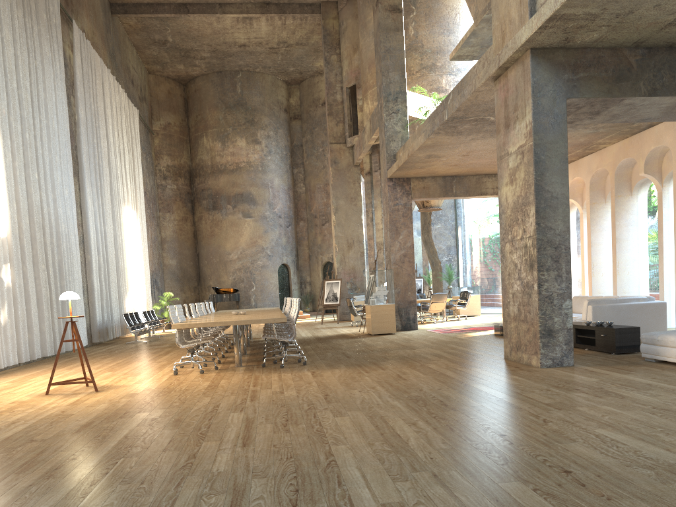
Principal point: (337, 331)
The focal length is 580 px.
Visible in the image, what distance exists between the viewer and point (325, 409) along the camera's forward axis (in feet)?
17.7

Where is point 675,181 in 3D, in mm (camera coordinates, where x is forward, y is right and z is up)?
(10424, 6067, 2697)

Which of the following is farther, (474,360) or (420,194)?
(420,194)

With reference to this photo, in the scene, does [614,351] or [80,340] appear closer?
[80,340]

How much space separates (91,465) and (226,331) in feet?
50.9

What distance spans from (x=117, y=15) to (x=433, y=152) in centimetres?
1478

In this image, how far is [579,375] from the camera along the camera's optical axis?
6.50 metres

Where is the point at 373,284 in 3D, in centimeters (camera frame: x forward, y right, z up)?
(5151, 319, 424)

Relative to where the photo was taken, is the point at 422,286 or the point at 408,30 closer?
the point at 408,30

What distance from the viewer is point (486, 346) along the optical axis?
10.1m

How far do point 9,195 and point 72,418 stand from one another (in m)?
7.20

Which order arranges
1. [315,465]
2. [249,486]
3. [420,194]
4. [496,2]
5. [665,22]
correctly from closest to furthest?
[249,486]
[315,465]
[665,22]
[496,2]
[420,194]

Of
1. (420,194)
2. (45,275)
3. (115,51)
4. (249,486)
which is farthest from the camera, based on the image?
(115,51)

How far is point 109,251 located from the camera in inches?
689

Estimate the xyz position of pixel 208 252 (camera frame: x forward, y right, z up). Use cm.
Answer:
(2796, -625, 383)

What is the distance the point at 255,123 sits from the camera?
27.2 meters

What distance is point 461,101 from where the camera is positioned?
8898mm

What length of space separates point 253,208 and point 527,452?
25.1 meters

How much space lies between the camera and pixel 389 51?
14342 mm

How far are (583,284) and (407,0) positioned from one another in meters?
9.94

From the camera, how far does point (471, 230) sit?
2261 cm

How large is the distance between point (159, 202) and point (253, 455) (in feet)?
83.1

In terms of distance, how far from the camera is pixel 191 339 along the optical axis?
964 cm
